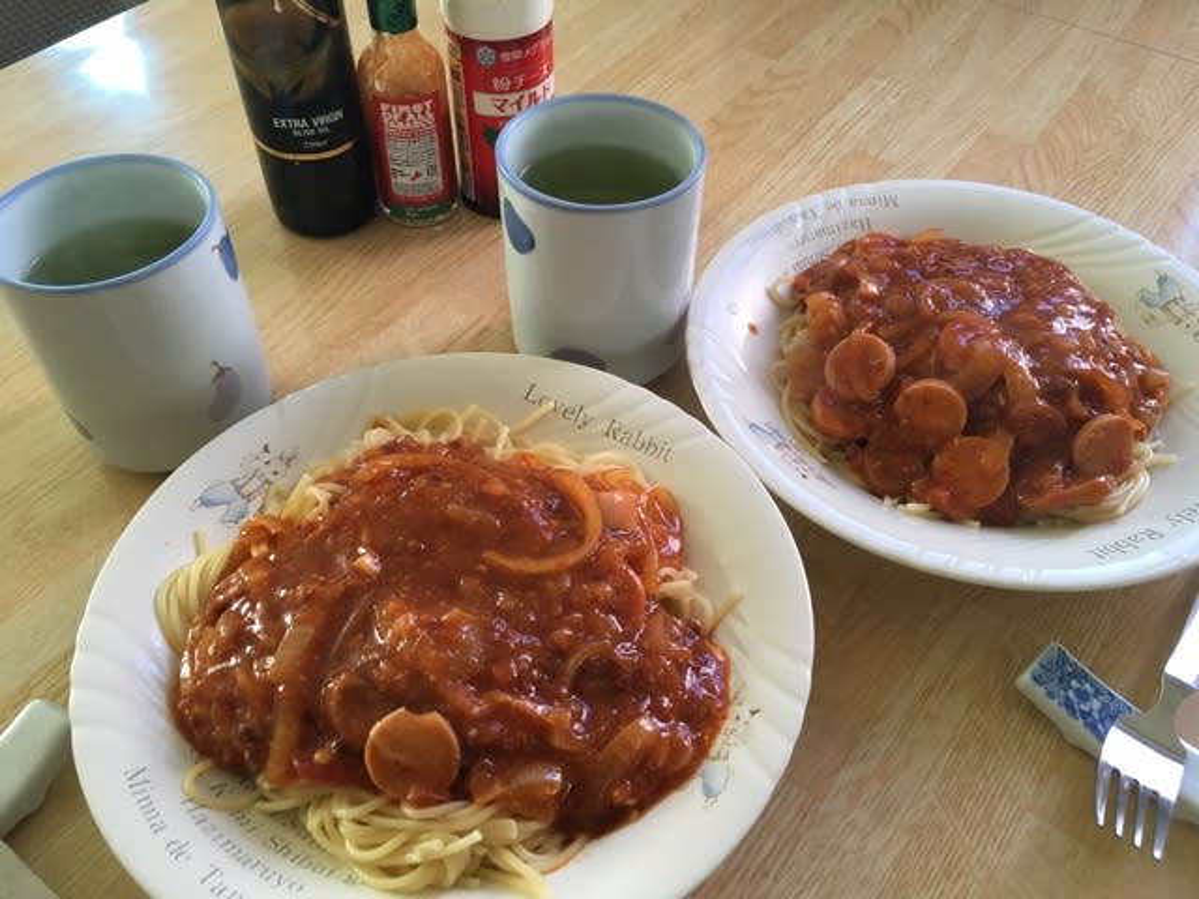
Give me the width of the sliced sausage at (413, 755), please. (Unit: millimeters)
27 mm.
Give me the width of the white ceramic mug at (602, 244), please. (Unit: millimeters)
66 mm.
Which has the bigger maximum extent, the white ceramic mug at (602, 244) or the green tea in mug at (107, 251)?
The white ceramic mug.
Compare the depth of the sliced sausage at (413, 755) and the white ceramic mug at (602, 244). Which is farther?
The white ceramic mug.
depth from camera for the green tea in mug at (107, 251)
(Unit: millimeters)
521 mm.
